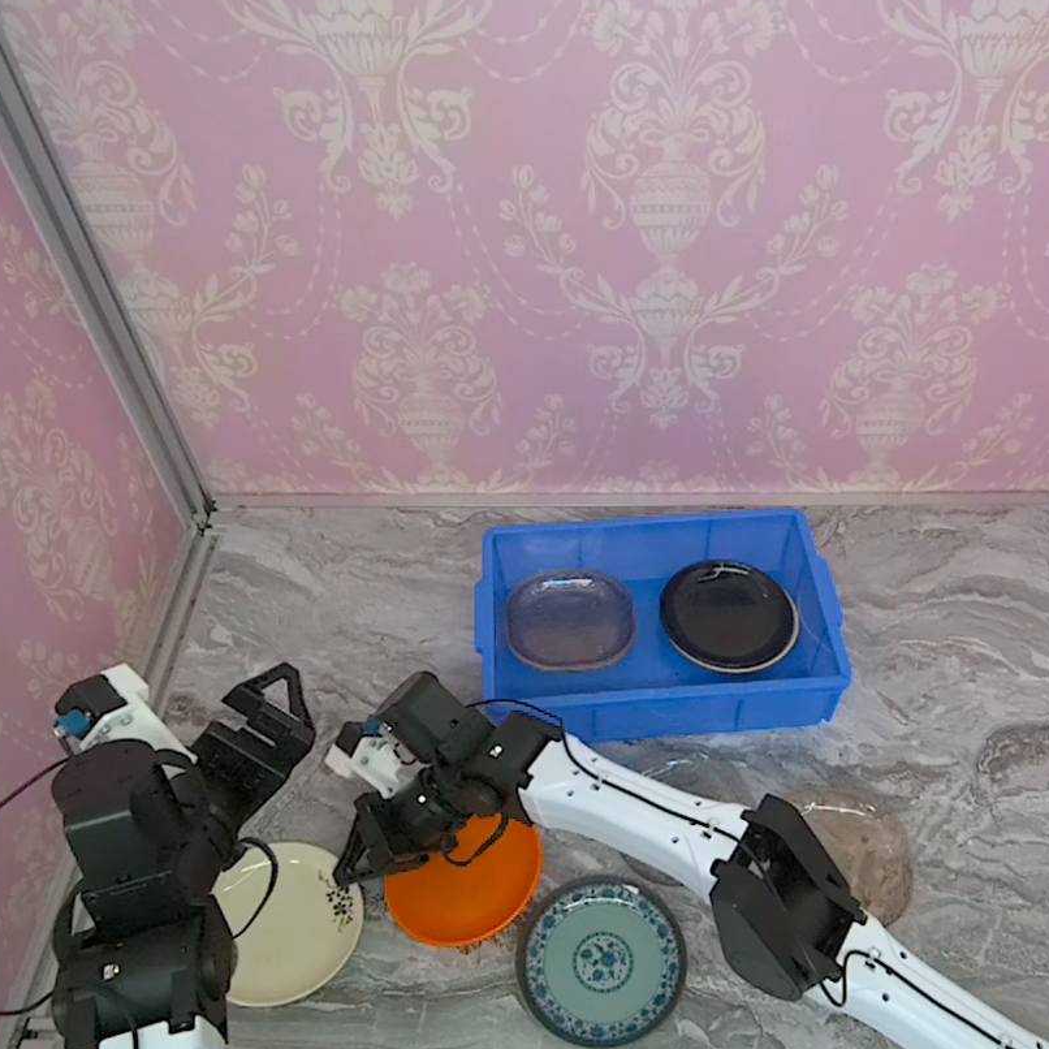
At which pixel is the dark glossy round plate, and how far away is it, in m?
(726, 618), 1.081 m
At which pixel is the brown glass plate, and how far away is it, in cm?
(872, 853), 93.5 cm
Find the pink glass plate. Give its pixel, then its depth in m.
(574, 620), 1.092 m
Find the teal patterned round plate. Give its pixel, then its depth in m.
(601, 962), 0.867 m
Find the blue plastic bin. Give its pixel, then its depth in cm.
(630, 630), 106.9 cm
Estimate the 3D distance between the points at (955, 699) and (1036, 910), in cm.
23.5
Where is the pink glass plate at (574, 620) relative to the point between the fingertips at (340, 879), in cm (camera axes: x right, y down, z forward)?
21.5, -24.0, 17.9
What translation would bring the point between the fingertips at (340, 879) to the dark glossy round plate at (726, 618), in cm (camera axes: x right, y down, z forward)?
38.5, -24.1, 16.8
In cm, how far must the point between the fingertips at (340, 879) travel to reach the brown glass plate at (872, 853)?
50.9
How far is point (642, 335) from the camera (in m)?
1.08
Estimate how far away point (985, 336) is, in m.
1.08
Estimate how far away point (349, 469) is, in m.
1.24
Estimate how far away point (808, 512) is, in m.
1.23
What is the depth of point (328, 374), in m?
1.13
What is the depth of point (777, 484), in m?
1.26
